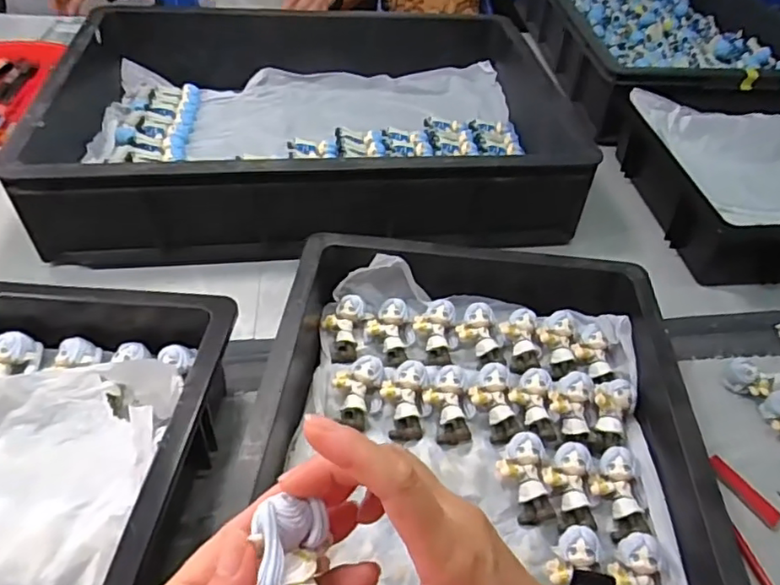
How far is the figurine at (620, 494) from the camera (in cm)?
43.0
